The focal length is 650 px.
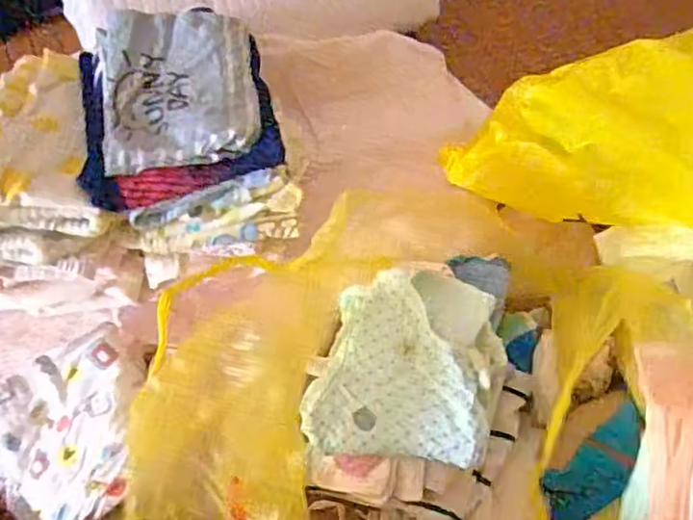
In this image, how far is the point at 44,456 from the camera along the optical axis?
0.520m

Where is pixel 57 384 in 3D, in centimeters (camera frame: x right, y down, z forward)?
(-24.2, 10.4, 54.2)

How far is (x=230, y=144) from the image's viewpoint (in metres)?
0.527

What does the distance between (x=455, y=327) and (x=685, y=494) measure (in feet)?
0.642

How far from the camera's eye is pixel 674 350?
0.377 m

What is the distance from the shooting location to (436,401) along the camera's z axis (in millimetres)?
457

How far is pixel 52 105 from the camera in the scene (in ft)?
1.929

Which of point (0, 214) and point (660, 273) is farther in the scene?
point (660, 273)

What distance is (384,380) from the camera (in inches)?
18.64

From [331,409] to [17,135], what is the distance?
13.26 inches

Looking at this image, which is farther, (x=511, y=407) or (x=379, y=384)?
(x=511, y=407)

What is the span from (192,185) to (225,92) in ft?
0.291

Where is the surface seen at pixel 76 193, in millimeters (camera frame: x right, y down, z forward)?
(-215, -53, 515)

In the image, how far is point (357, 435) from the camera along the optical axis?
461mm

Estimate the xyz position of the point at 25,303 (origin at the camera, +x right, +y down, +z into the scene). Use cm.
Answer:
(-30.7, 4.2, 61.9)

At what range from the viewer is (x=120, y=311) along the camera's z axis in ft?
2.021

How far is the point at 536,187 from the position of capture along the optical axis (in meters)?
0.630

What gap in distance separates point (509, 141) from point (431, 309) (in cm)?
23.5

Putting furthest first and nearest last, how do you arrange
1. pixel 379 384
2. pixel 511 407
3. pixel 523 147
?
pixel 523 147 → pixel 511 407 → pixel 379 384

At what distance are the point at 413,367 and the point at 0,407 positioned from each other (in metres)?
0.340

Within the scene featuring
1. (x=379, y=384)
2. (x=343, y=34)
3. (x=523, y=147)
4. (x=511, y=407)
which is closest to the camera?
(x=379, y=384)

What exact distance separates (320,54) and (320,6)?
0.061m
